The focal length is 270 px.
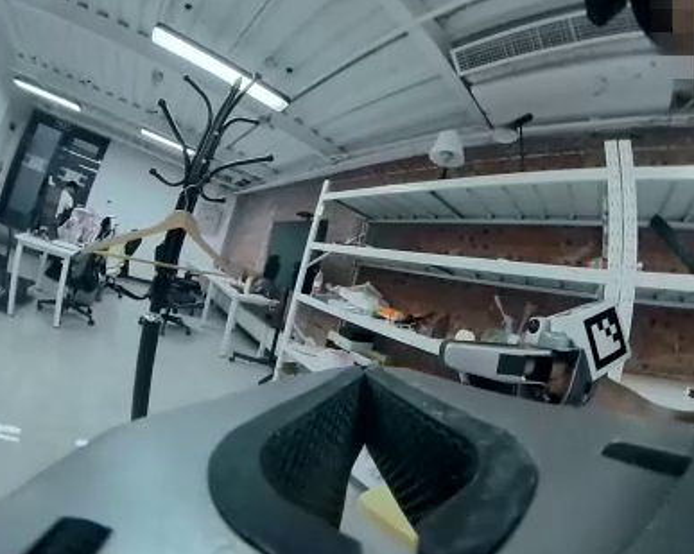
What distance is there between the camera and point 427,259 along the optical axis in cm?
138.6

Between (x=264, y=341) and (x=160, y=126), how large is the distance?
3739 mm

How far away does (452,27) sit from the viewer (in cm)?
124.4

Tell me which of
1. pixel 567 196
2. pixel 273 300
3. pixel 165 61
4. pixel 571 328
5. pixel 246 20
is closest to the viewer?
pixel 571 328

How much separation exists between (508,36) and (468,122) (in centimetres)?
116.5

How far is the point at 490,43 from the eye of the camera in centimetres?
108.8

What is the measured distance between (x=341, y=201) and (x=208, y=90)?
1907 millimetres

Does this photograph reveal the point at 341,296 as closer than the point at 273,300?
Yes

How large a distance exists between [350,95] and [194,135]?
310.5 centimetres

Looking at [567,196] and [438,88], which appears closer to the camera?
[567,196]

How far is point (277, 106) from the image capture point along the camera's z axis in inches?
79.28

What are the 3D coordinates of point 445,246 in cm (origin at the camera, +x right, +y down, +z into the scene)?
(76.9, -22.8, 202.6)

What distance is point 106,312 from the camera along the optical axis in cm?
286.1

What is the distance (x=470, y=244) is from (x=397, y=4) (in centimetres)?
163.6

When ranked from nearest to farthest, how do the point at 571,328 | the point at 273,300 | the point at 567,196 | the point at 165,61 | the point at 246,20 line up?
the point at 571,328
the point at 567,196
the point at 246,20
the point at 165,61
the point at 273,300

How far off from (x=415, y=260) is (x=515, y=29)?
142.1cm

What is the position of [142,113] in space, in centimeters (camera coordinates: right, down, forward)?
(-330.5, -248.8, 324.0)

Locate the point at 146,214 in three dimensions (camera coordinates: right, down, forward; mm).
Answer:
(-4156, -1183, 4764)

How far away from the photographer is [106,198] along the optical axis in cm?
424.2

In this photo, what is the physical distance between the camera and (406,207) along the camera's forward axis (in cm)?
196.4

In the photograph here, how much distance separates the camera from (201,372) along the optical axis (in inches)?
98.03

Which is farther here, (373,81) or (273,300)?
(273,300)

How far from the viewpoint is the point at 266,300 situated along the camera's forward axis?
3.261 meters
